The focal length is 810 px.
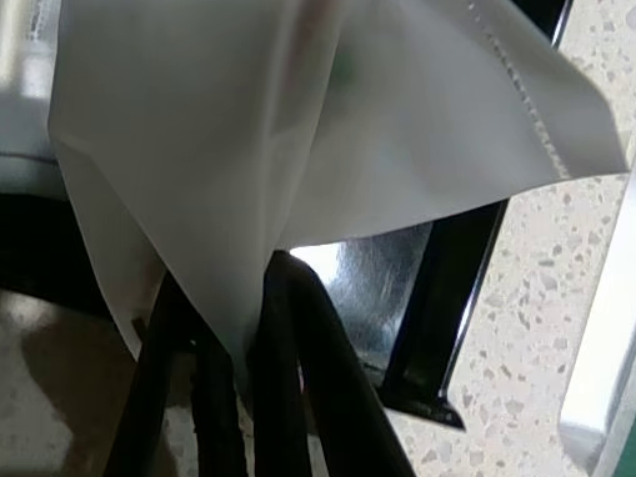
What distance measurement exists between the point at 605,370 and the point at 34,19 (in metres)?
0.187

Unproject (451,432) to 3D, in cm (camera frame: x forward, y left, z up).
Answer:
(24.2, -3.7, -5.6)

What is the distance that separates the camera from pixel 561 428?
247 mm

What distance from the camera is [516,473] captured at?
24.4 cm

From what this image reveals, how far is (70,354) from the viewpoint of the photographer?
22.7 centimetres

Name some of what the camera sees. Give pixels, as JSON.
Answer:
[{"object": "frosted plastic packet", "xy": [271, 65]}]

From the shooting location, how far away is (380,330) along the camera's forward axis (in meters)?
0.240

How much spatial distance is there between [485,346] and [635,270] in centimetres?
4.9

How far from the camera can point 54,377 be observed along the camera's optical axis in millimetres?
226

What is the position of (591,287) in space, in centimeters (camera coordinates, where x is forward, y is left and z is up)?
(25.2, -7.7, -1.5)

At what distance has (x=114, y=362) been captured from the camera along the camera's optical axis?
0.752ft

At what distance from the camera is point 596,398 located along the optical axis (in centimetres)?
24.9

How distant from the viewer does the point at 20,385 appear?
8.83 inches

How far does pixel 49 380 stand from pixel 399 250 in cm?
10.8
